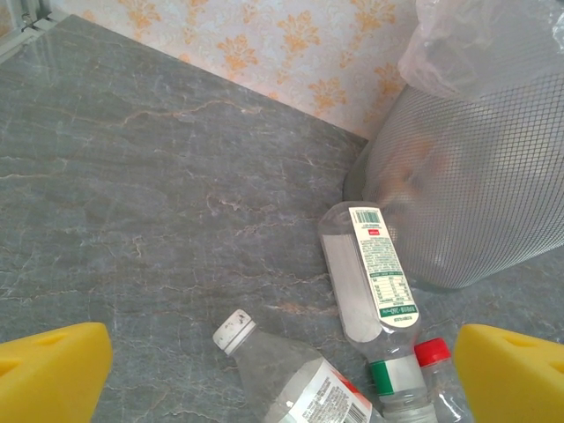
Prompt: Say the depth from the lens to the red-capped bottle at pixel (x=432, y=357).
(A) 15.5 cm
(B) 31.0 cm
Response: (B) 31.0 cm

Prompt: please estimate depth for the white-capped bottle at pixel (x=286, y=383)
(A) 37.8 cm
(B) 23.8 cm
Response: (B) 23.8 cm

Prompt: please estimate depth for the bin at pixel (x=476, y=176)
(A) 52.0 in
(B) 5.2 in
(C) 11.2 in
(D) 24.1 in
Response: (C) 11.2 in

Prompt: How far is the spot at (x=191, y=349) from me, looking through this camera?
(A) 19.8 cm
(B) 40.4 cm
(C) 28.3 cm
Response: (C) 28.3 cm

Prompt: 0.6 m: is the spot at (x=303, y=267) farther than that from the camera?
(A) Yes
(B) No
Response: (B) No

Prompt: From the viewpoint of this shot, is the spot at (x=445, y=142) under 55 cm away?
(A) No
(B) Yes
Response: (B) Yes

